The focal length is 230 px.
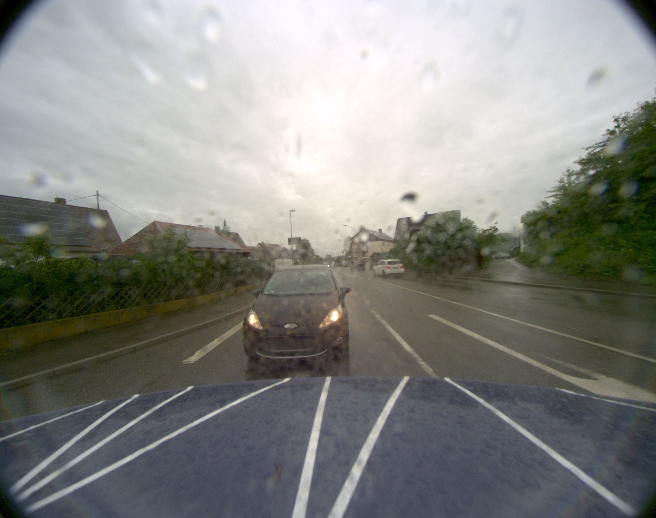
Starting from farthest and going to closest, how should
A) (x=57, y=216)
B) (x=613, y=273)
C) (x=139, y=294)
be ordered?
(x=57, y=216)
(x=613, y=273)
(x=139, y=294)

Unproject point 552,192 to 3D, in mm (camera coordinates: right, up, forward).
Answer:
(17349, 5357, 17899)

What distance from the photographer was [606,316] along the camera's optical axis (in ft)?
19.4

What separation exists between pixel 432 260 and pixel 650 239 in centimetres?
1298

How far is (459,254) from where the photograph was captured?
20.7 meters

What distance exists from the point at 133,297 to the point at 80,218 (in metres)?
26.2

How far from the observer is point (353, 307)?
8.03m

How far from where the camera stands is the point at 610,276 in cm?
1045

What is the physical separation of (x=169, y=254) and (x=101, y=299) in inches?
259

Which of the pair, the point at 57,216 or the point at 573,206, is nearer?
the point at 573,206

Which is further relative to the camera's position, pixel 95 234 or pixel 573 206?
pixel 95 234

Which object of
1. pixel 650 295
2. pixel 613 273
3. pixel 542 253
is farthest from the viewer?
pixel 542 253

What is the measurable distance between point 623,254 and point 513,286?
4302 mm

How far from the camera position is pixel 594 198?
41.6 feet

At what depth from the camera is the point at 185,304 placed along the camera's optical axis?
7.61 metres

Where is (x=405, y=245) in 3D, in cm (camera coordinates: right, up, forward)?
(907, 186, 2744)

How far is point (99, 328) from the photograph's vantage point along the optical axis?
558 cm

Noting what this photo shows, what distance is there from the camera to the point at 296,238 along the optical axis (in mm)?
28282

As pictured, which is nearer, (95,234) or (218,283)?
(218,283)

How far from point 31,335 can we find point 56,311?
621mm

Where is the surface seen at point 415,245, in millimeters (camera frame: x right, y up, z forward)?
(9570, 1780, 25639)

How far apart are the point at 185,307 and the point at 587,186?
23360 millimetres

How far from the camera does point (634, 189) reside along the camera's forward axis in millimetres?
11673
